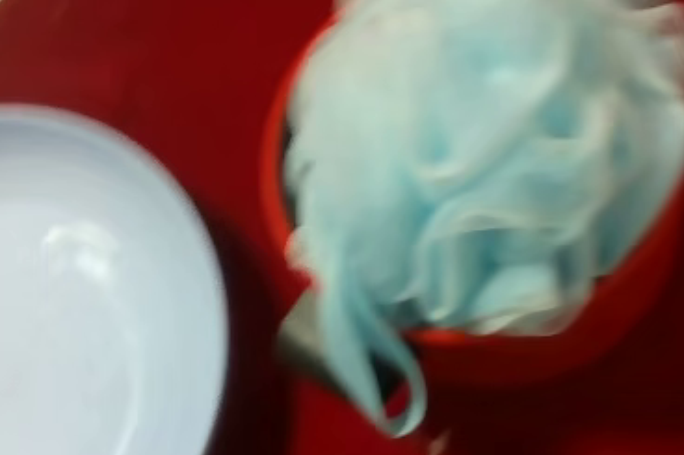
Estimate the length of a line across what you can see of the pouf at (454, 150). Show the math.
Actual size ≈ 14.0 cm
Opposite edges: (300, 260), (660, 3)
Size in pixels = √((660 − 300)² + (260 − 3)²) = 442 px
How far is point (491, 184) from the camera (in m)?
0.32
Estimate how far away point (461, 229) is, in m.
0.32
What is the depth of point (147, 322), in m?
0.44
